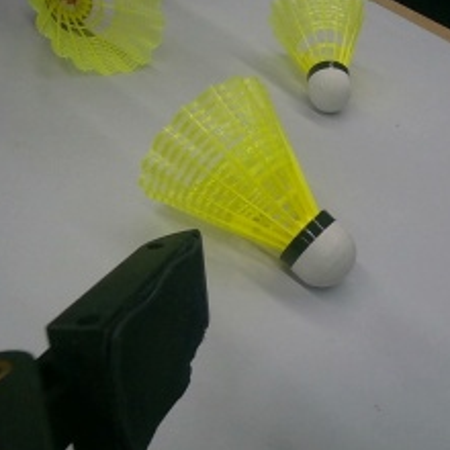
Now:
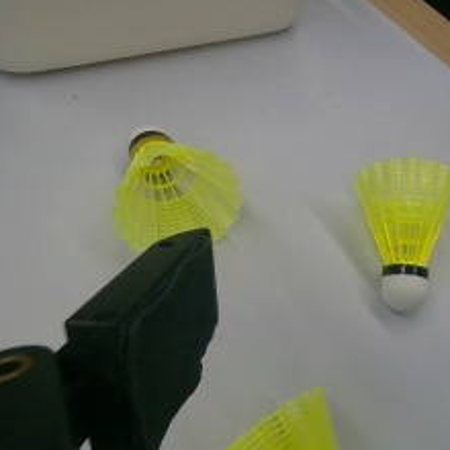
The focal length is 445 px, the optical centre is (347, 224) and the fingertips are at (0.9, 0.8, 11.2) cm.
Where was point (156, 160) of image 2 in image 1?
[70, 5]
